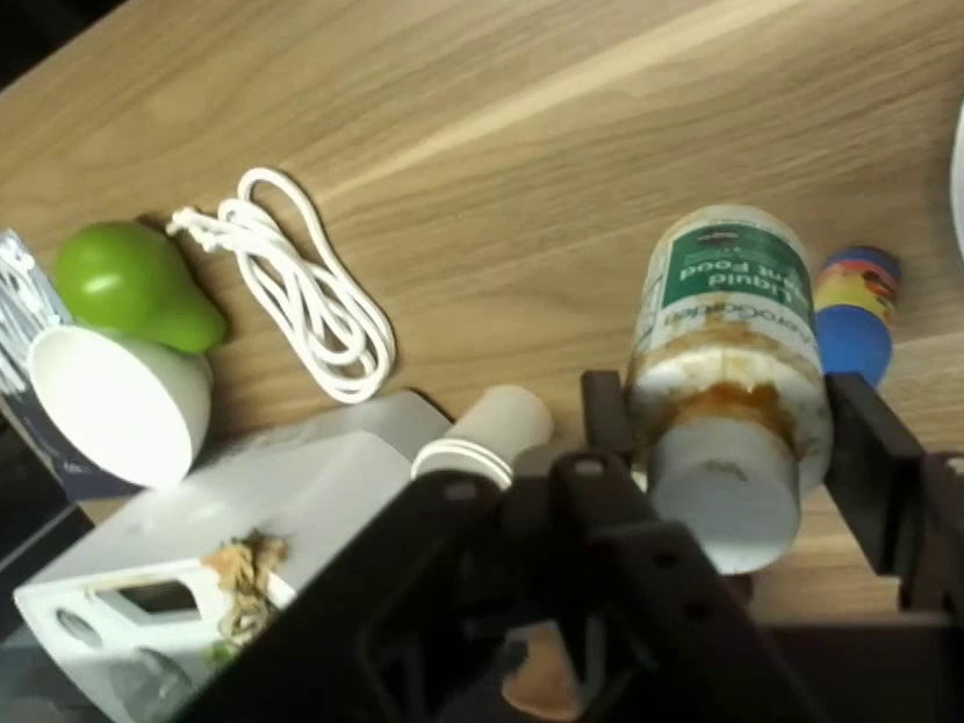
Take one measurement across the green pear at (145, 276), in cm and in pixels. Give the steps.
Actual size ≈ 6.6 cm
Edge pixels: (129, 340), (158, 227)
Apparent size = √((158 - 129)² + (340 - 227)²) = 117 px
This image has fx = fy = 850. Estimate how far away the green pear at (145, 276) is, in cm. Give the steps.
Distance = focal length × actual size / apparent size = 850 × 6.6 / 117 = 47.9 cm
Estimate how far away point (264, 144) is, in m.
0.442
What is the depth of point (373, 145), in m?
0.418
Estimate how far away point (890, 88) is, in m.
0.318
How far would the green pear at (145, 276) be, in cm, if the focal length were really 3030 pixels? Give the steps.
Distance = focal length × actual size / apparent size = 3030 × 6.6 / 117 = 170.9 cm
